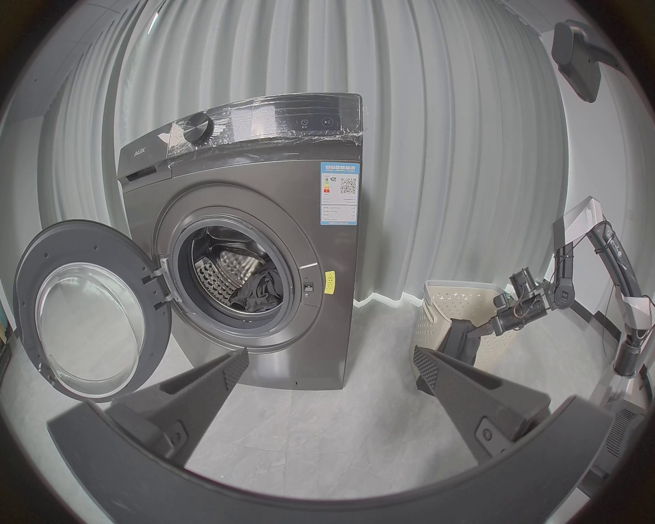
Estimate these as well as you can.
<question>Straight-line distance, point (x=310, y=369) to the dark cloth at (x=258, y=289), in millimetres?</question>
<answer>Close to 295 mm.</answer>
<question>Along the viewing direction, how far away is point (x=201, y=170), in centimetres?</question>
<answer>Around 26.9 cm.</answer>
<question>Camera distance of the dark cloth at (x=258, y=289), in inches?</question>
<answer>Its depth is about 20.5 in.</answer>
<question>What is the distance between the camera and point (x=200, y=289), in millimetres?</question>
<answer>Looks like 450 mm.</answer>
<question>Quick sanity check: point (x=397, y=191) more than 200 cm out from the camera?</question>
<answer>no</answer>
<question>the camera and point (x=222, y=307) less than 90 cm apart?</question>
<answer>yes</answer>
